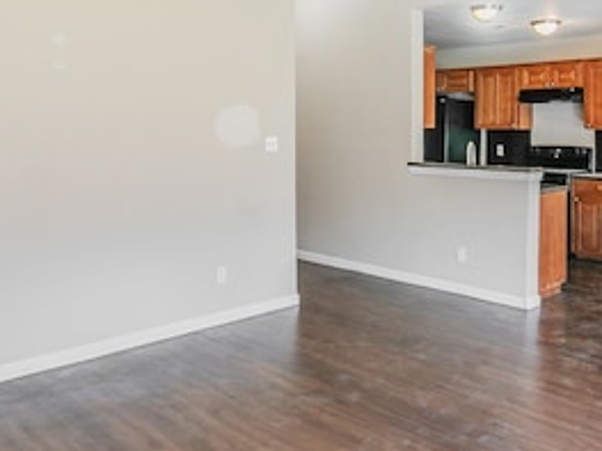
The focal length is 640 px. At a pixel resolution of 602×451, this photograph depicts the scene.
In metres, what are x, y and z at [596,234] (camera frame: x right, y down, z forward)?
(3.06, 0.06, 6.59)

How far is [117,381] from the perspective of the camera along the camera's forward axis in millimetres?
3677

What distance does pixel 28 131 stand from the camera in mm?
3583

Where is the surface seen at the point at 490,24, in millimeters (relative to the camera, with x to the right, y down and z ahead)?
(1857, -1976, 5940)

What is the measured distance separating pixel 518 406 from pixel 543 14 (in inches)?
146

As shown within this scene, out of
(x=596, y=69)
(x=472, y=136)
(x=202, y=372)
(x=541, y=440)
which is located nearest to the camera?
(x=541, y=440)

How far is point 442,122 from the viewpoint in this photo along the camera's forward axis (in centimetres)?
718

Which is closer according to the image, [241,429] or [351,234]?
[241,429]

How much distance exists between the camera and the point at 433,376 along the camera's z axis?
12.0 ft

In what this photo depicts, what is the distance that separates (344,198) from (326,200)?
245 millimetres

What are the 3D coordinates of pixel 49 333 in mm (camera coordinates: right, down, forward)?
(-1450, 592, 3844)

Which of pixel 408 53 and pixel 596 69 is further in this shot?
pixel 596 69

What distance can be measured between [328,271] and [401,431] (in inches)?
125

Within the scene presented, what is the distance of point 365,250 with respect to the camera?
6044 millimetres

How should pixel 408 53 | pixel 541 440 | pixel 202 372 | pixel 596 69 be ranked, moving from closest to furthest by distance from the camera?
pixel 541 440 → pixel 202 372 → pixel 408 53 → pixel 596 69

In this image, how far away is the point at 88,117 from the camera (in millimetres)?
3799

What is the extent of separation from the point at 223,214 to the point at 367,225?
186cm

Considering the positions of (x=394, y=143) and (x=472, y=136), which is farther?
(x=472, y=136)

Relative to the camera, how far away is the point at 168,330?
4.33 m

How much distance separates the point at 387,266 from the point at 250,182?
1802mm

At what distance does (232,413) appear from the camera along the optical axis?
10.6 ft

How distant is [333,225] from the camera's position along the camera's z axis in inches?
248

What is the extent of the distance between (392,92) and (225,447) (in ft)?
11.7
